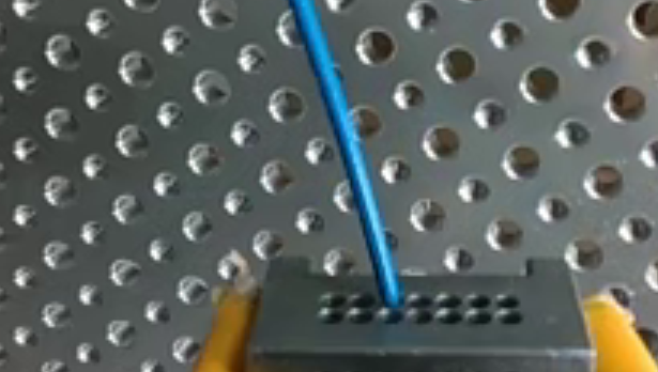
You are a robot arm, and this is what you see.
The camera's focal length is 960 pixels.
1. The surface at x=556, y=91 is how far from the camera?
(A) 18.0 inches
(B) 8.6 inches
(B)
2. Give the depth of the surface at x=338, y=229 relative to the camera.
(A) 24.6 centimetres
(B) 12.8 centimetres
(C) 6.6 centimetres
(A)
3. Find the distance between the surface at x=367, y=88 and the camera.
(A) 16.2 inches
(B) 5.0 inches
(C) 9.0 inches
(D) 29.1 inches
(C)
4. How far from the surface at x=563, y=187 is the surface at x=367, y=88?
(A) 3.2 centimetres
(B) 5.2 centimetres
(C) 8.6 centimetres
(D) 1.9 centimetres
(B)
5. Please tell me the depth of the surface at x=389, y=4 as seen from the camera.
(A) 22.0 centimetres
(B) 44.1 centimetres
(A)
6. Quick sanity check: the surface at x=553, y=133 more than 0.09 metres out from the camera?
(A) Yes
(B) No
(A)
